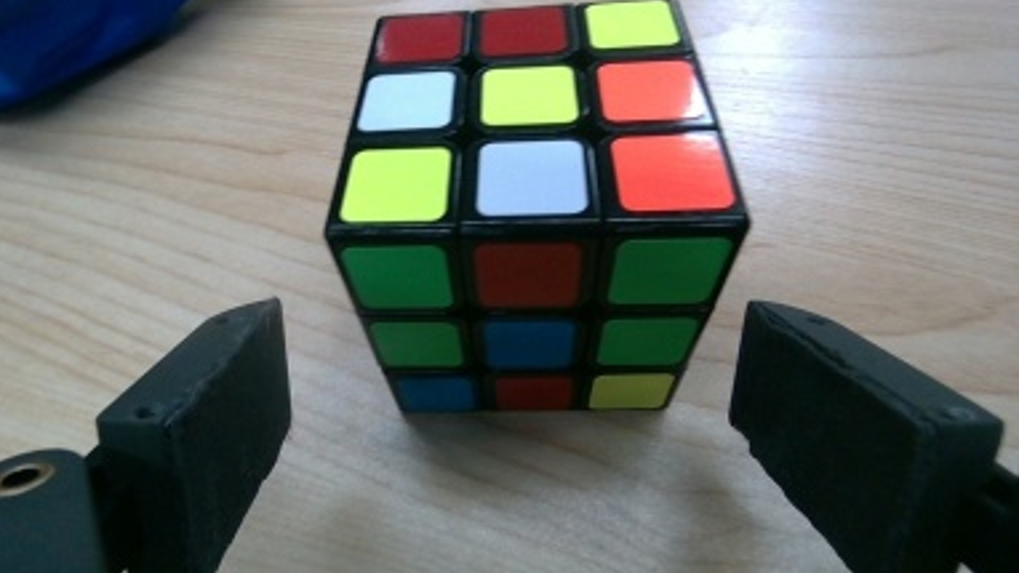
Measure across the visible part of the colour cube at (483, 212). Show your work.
Physical span: about 5.5 cm
Endpoints: (325, 221), (741, 198)
Span in pixels = sqrt((741 - 325)^2 + (221 - 198)^2) = 417 px
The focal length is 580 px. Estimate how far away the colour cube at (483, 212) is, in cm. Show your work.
Depth = focal length * physical span / span in pixels = 580 * 5.5 / 417 = 7.6 cm
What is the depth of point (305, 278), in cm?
14.8
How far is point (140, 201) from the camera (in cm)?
17.1
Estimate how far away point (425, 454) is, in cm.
11.8
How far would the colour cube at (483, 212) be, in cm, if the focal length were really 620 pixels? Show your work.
Depth = focal length * physical span / span in pixels = 620 * 5.5 / 417 = 8.2 cm
